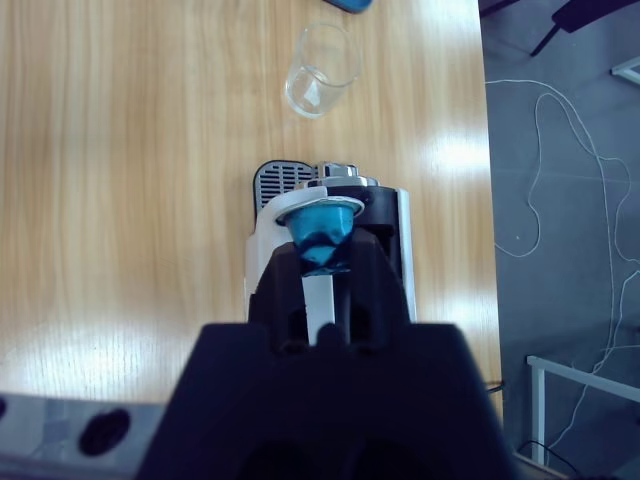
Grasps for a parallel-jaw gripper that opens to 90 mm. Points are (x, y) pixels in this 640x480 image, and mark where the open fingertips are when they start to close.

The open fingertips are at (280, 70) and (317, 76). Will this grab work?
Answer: Yes

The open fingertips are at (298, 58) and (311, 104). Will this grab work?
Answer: No

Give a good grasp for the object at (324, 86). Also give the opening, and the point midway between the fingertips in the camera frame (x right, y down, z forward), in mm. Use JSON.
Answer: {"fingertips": [[285, 58], [351, 100]], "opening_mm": 87, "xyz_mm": [-10, -201, 342]}

